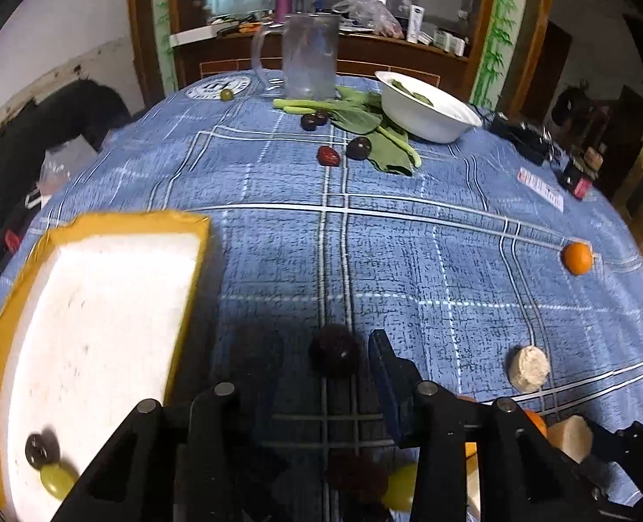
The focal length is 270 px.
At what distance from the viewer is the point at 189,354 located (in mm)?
107

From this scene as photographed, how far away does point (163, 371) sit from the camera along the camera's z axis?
0.412ft

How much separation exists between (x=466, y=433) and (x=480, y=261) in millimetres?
160

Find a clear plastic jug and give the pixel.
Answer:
[308, 55]

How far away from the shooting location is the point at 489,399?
0.124 metres

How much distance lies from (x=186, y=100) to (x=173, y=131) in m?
0.133

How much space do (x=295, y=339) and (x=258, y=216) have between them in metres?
0.097

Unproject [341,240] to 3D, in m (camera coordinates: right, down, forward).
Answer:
(0.014, -0.014, 0.188)

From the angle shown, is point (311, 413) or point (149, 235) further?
point (149, 235)

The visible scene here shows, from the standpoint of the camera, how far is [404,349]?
0.143 m

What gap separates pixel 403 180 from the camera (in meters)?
0.232

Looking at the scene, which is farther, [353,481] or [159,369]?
[159,369]

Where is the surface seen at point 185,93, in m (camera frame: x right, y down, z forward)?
(-0.259, -0.320, 0.390)

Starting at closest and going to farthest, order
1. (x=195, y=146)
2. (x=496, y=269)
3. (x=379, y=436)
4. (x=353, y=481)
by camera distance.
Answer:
(x=353, y=481), (x=379, y=436), (x=496, y=269), (x=195, y=146)

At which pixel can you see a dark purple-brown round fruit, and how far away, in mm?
[334, 350], 124 mm

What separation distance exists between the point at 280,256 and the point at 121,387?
137 millimetres

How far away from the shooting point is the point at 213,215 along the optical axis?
192mm

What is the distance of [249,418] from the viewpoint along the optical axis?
2.57 inches

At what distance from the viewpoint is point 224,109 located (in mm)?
339

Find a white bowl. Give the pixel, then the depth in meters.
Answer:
(428,107), 0.242 meters
